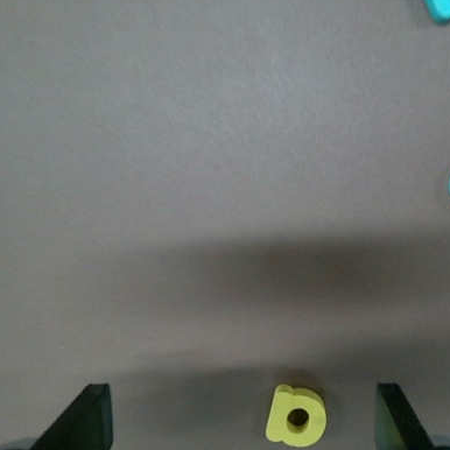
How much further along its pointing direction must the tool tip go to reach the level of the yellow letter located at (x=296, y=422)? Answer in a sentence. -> The remaining forward travel before the fingers are even with the yellow letter located at (x=296, y=422) is 1.5 inches.
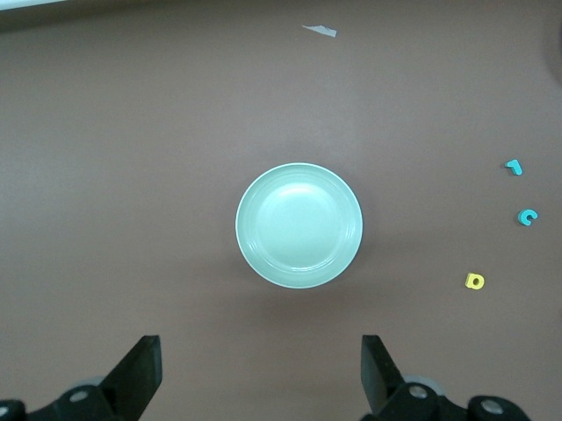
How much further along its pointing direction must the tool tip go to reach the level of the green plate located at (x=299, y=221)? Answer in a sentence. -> The remaining forward travel before the fingers are even with the green plate located at (x=299, y=221) is 15.1 inches.
